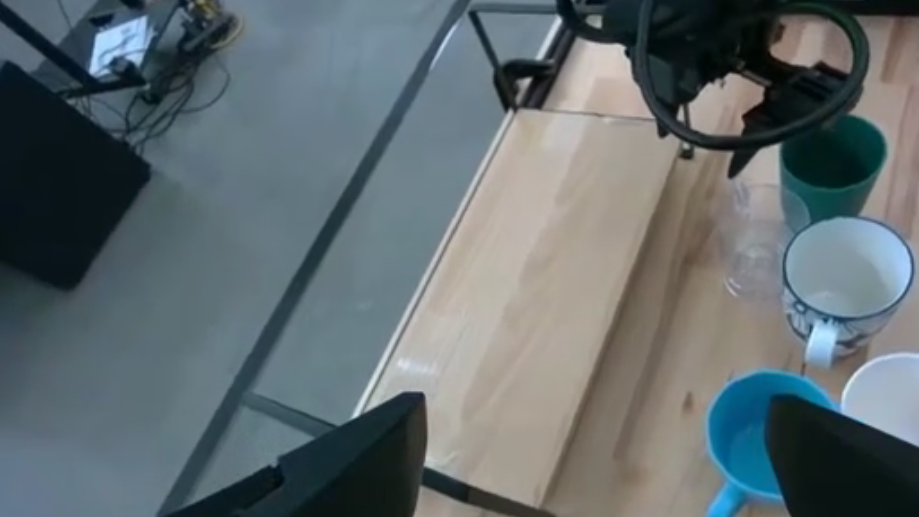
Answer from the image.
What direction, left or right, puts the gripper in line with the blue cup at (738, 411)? right
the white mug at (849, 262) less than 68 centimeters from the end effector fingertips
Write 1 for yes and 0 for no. 1
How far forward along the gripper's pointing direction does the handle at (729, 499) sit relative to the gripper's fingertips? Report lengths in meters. 0.225 meters
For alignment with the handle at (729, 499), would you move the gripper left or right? right
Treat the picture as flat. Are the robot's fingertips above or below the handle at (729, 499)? above
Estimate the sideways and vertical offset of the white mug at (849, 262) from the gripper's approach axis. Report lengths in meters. 0.212 meters to the right; 0.053 meters down
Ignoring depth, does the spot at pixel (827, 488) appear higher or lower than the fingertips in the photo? lower
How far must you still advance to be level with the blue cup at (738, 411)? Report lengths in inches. 11.5 inches
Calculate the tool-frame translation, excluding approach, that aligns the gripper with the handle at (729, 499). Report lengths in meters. 0.112 meters to the right; 0.192 meters down
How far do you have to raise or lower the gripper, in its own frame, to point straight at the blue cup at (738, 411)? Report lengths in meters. 0.164 meters down
